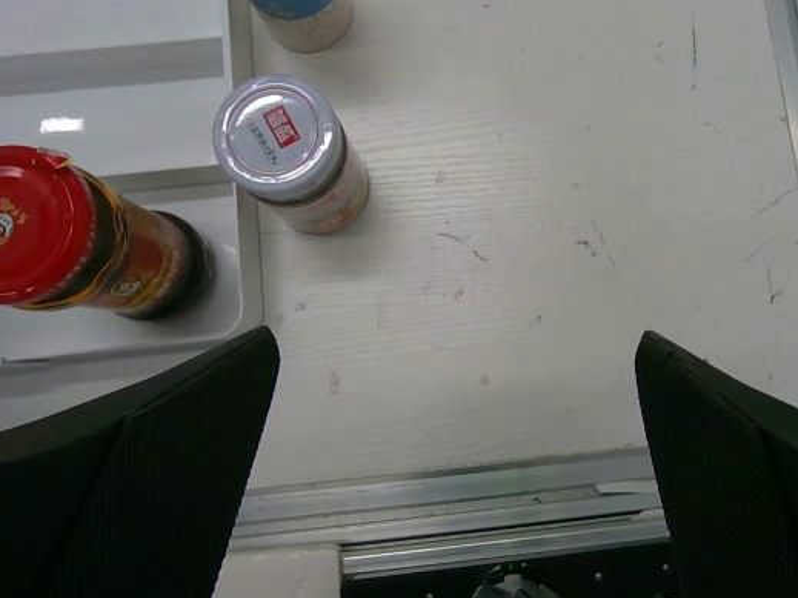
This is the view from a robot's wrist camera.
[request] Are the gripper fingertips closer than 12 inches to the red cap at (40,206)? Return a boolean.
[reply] true
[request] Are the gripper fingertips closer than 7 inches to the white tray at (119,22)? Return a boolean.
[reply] false
